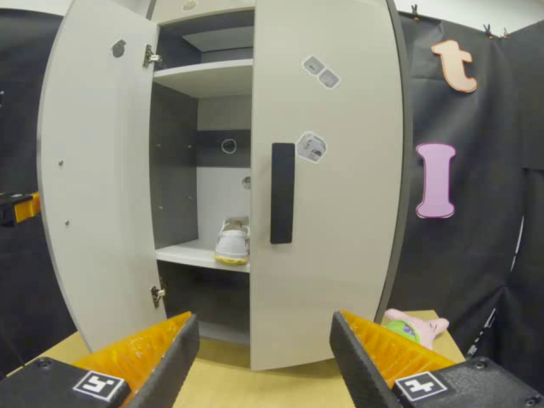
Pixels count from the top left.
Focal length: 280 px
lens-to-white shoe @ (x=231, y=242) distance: 532 millimetres
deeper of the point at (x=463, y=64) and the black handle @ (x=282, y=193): the point at (x=463, y=64)
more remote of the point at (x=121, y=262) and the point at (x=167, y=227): the point at (x=167, y=227)
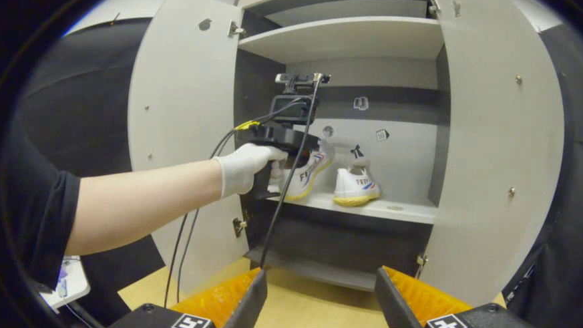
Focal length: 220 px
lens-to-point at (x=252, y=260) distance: 569 millimetres
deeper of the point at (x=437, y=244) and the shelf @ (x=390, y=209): the shelf @ (x=390, y=209)
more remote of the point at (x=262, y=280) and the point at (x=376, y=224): the point at (x=376, y=224)
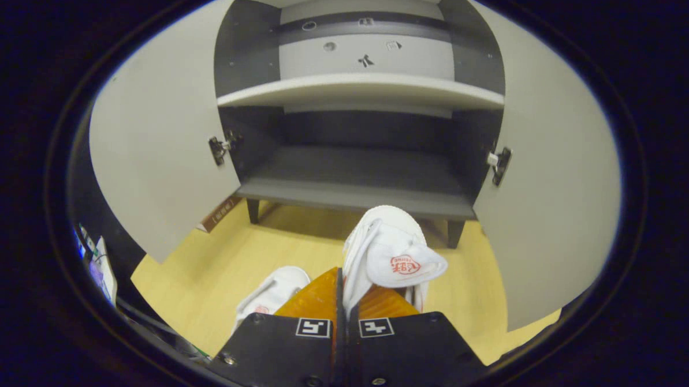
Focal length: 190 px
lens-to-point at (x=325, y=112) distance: 488 millimetres
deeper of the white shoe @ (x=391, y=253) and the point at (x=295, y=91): the point at (x=295, y=91)
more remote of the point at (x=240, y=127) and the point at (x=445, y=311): the point at (x=240, y=127)
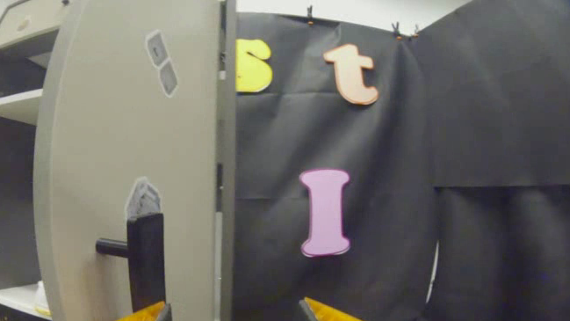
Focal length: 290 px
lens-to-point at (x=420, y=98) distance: 945 millimetres
